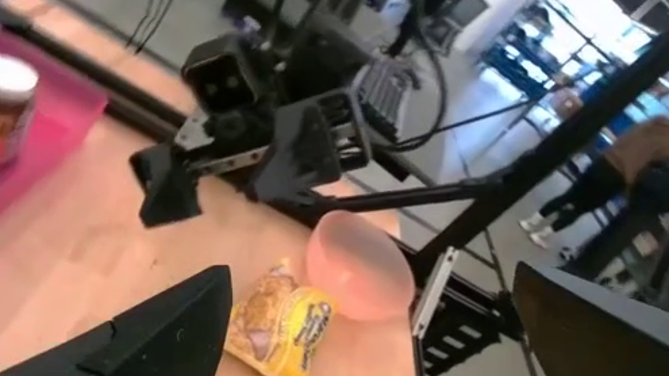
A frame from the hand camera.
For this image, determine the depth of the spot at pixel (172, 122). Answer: Approx. 644 millimeters.
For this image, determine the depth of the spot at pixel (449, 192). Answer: Approx. 643 millimeters.
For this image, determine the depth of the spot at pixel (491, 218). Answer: Approx. 662 millimeters.
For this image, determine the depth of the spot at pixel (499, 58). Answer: Approx. 4669 millimeters.
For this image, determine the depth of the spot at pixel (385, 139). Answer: Approx. 930 millimeters.
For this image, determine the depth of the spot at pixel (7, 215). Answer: Approx. 421 millimeters.
